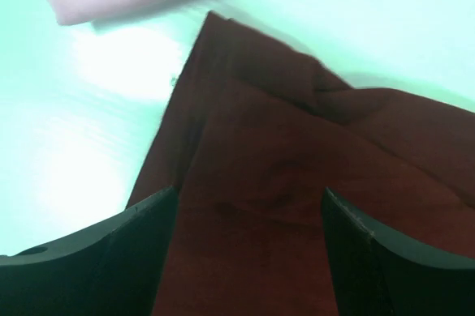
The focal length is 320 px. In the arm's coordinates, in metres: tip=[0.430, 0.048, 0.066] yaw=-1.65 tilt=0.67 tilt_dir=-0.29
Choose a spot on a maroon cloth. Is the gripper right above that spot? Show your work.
Maroon cloth: pixel (262, 130)
Where the gripper would land: (238, 170)
Error right in the image ≈ 0.014 m
Error up in the image ≈ 0.024 m
Image right, in the arm's axes = (cos(yaw), sin(yaw)) = (cos(-1.65), sin(-1.65)) = (-0.079, -0.997)
Image up, in the arm's axes = (-sin(yaw), cos(yaw)) = (0.997, -0.079)
Move = error right × image right + error up × image up = 0.014 × (-0.079, -0.997) + 0.024 × (0.997, -0.079) = (0.023, -0.016) m
New position = tip + move = (0.430, 0.048) + (0.023, -0.016) = (0.453, 0.032) m
Length of the move = √(0.023² + (-0.016)²) = 0.028 m
Lined up (within 0.02 m)? 0.028 ≥ 0.02, so no
